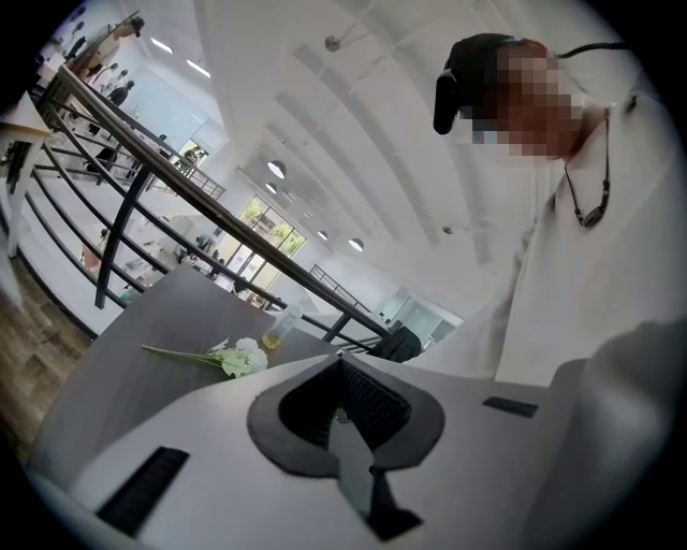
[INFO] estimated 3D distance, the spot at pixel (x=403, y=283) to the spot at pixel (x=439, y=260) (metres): 1.25
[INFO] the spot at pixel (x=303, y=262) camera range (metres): 7.75
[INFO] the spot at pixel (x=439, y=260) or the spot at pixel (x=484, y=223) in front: spot at pixel (x=484, y=223)
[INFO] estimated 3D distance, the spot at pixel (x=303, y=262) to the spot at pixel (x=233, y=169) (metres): 4.97
